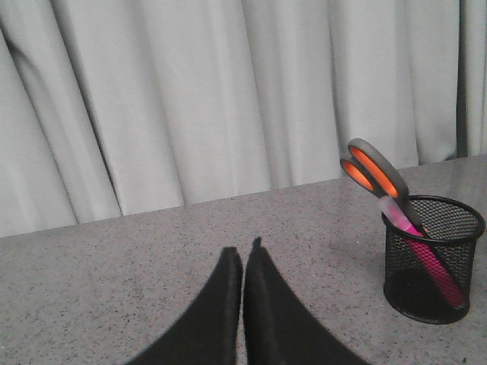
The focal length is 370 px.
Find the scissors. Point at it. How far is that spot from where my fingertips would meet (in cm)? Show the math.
Where the fingertips would meet: at (242, 273), depth ≈ 11.6 cm
Scissors: at (366, 165), depth ≈ 36.1 cm
Forward = object depth - fingertip depth = 36.1 - 11.6 = 24.5 cm
Right of the fingertips ≈ 11.8 cm
Down from the fingertips ≈ -3.5 cm
Straight-line distance = √(forward² + right² + down²) = √(24.5² + 11.8² + (-3.5)²) = 27.4 cm
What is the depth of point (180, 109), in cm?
62.5
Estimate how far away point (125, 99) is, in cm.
56.7
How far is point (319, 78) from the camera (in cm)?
62.3
